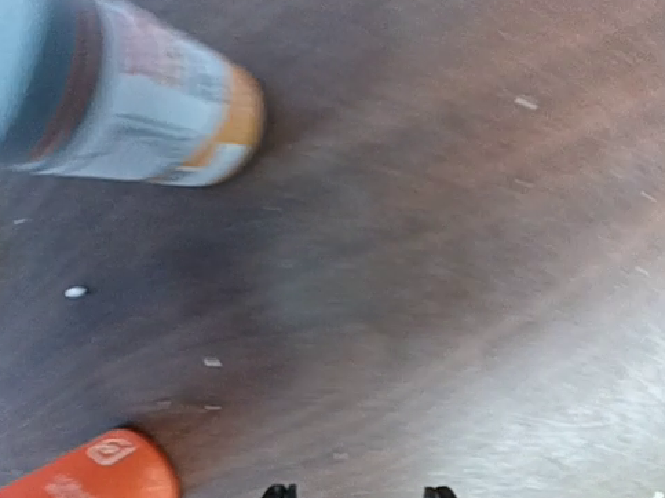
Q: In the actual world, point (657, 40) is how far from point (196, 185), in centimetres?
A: 18.4 cm.
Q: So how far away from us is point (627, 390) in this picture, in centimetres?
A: 13.9 cm.
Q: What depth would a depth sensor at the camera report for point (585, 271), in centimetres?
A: 14.3 cm.
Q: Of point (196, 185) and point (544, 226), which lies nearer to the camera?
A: Point (544, 226).
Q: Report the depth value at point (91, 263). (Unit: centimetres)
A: 21.2 cm.
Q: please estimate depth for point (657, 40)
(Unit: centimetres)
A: 12.8 cm.
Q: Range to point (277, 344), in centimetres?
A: 18.1 cm.
